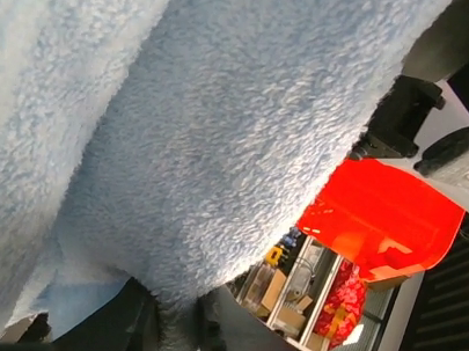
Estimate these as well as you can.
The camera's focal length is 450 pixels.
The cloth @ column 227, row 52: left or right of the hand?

That's right.

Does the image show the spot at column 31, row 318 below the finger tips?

Yes.

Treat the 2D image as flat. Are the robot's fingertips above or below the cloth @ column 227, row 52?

The robot's fingertips appear below the cloth @ column 227, row 52 in the 2D image.

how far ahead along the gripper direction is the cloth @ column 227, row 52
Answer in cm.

Around 0.8 cm forward.

